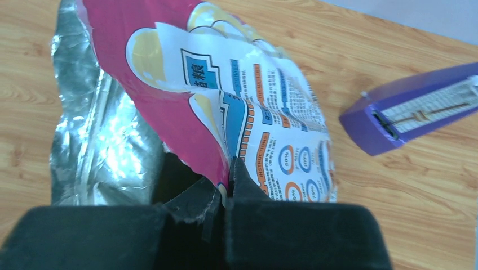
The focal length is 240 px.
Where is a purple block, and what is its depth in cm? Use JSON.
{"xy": [415, 104], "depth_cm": 31.3}
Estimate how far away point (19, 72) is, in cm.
39.8
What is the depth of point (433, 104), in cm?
29.3
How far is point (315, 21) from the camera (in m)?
0.46
